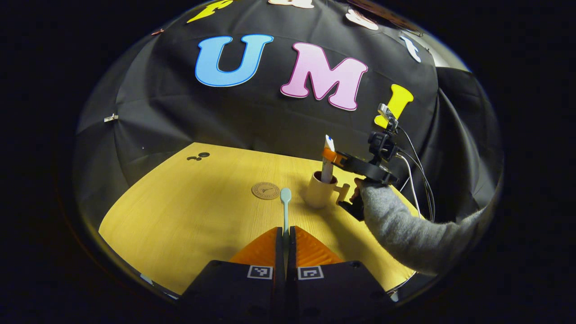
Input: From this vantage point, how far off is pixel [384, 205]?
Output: approximately 21.9 cm
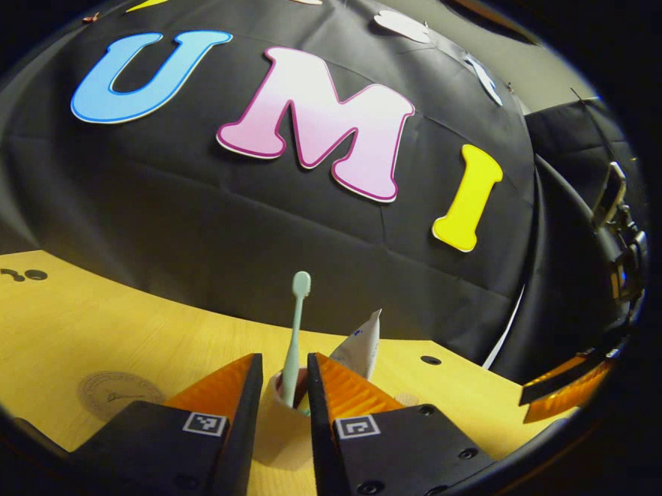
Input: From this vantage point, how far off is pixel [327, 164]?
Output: approximately 40.6 cm
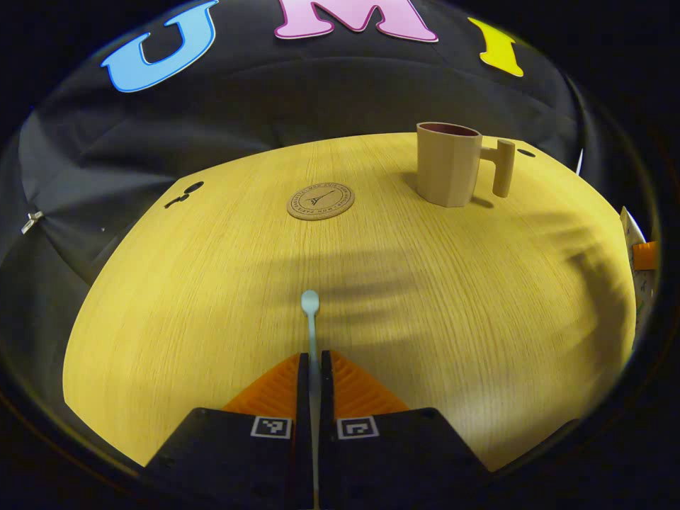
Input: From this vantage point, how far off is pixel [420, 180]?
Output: approximately 25.9 cm
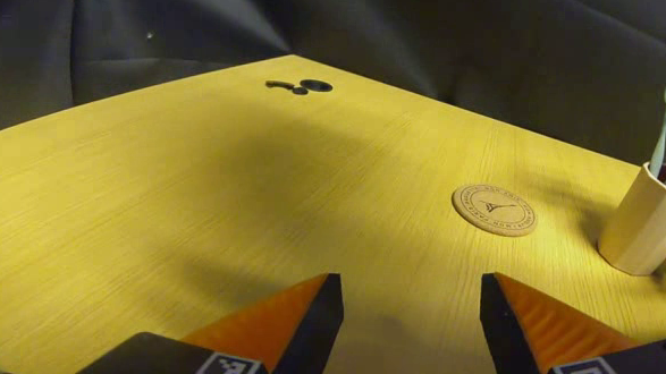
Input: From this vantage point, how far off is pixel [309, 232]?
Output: approximately 27.1 cm
